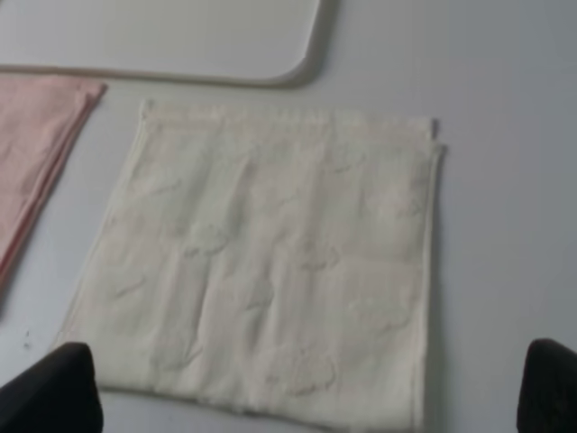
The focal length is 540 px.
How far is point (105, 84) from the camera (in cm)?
49.0
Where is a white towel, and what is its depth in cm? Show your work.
Pixel: (255, 280)
Opposite edges: (91, 253), (429, 275)
Apparent size = sqrt((429 - 91)^2 + (275 - 253)^2) = 339 px
Actual size: about 24.1 cm
Distance from the camera = focal length * actual size / apparent size = 540 * 24.1 / 339 = 38.4 cm
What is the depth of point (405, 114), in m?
0.423
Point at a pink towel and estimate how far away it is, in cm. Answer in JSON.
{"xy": [45, 110], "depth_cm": 48.4}
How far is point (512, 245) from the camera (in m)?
0.356
